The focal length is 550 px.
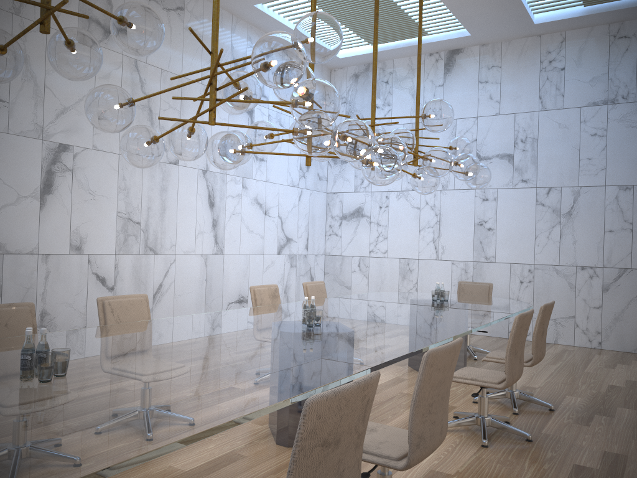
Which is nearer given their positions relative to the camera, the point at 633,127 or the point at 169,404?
the point at 169,404

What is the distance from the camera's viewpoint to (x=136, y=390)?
7.40 feet

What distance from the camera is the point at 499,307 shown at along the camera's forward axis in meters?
6.06

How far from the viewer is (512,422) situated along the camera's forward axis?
4.69 metres

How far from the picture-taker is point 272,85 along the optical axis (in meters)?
2.78

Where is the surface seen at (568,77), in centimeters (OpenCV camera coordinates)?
(398, -257, 877)

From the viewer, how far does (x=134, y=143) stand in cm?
347

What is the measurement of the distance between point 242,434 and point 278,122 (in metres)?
6.53

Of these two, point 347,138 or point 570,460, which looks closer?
point 347,138

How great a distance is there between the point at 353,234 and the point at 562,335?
4.11m

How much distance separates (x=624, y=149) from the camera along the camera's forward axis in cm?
833

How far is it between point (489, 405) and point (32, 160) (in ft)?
17.5

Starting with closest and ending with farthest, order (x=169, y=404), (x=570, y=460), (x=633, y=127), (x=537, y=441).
(x=169, y=404) < (x=570, y=460) < (x=537, y=441) < (x=633, y=127)

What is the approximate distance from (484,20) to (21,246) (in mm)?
7201

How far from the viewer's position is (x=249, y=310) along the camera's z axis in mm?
4997

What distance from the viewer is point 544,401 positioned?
512cm

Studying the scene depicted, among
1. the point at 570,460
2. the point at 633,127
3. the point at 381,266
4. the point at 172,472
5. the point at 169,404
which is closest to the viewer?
the point at 169,404

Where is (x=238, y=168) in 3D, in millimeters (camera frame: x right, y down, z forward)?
(-1277, -1128, 8814)

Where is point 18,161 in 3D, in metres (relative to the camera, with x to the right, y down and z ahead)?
(-3.17, -0.82, 5.82)

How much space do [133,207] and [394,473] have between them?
4.94 metres

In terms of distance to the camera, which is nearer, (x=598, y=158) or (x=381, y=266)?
(x=598, y=158)

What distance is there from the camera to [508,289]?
362 inches

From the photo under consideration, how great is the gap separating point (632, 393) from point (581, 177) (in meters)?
3.90
